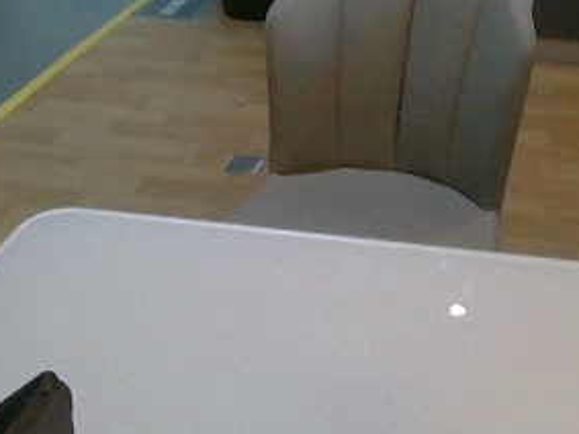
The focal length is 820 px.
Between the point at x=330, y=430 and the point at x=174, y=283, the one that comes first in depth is the point at x=330, y=430.
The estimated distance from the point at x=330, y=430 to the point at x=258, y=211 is 35.7 inches.
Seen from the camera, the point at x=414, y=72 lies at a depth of 56.8 inches.
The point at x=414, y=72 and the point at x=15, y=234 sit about 32.6 inches from each other.
